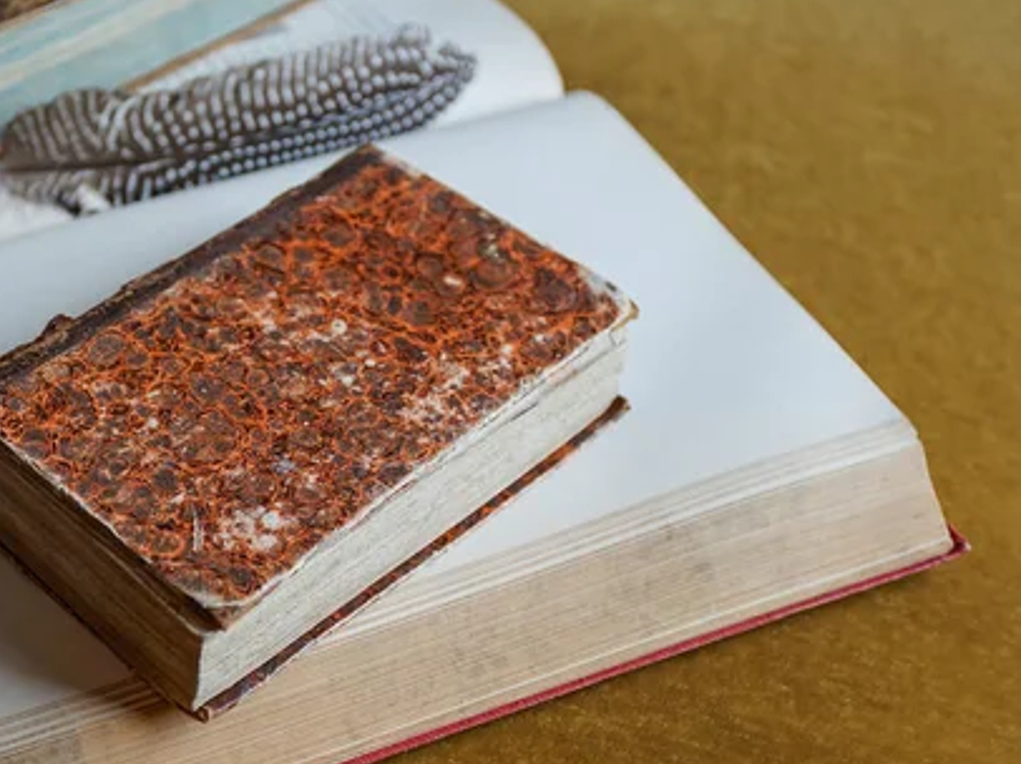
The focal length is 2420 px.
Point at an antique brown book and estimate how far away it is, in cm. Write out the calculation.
Location: (282, 415)
Opposite edges: (6, 546), (589, 275)
Apparent span = sqrt((589 - 6)^2 + (546 - 275)^2) = 643 px
True span: about 13.4 cm
Depth = focal length * true span / apparent span = 2420 * 13.4 / 643 = 50.4 cm
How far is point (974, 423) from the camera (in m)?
0.598
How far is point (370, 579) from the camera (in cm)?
51.1
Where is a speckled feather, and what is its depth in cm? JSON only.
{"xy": [230, 121], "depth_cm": 62.7}
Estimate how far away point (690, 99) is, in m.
0.693
